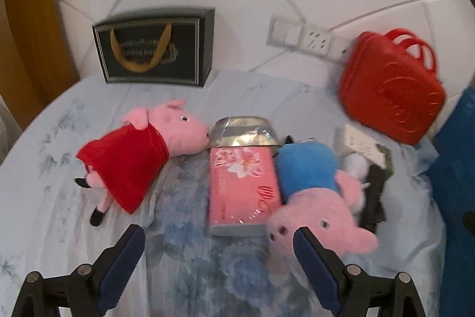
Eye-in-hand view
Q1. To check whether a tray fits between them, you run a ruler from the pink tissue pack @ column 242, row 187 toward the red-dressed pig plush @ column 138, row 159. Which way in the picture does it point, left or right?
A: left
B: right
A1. A

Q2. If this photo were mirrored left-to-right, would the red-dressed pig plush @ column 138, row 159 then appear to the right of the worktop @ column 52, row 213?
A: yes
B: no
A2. B

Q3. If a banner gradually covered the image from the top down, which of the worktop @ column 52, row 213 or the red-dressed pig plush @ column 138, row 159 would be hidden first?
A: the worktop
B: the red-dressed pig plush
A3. B

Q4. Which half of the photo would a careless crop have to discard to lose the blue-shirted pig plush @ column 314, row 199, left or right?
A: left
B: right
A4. B

